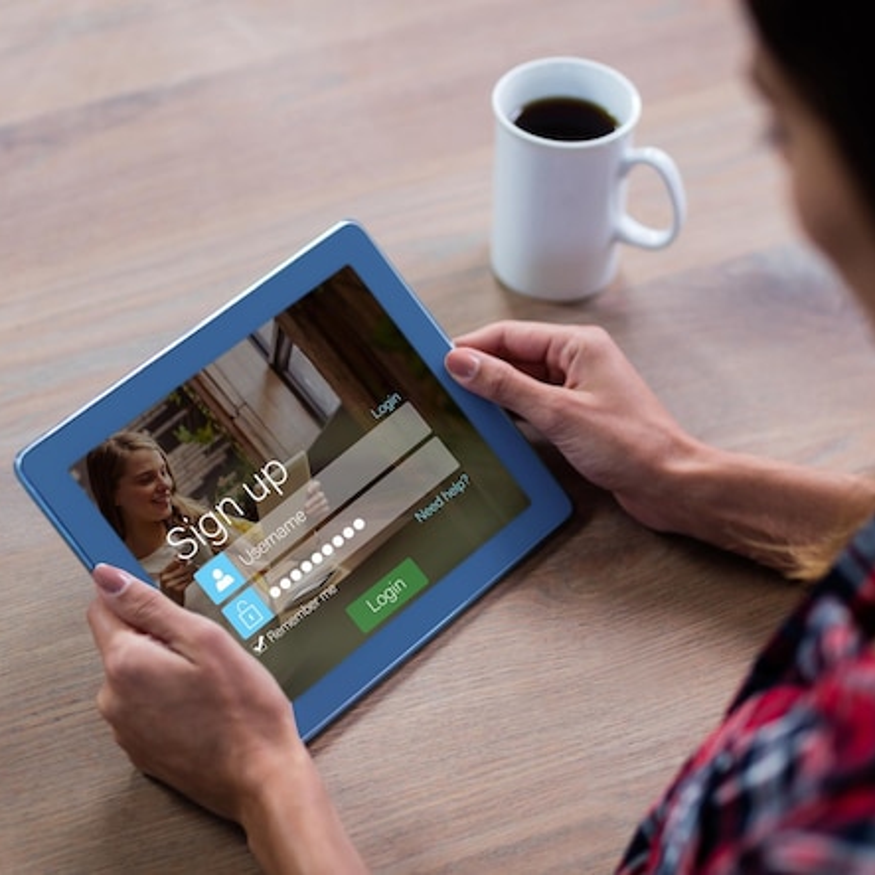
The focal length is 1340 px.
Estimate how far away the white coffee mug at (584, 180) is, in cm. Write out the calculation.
Edge pixels: (575, 56), (575, 301)
Real span ≈ 18.7 cm
Span in the image = 301 - 56 = 245 px
Depth = focal length × real span / span in the image = 1340 × 18.7 / 245 = 102.3 cm
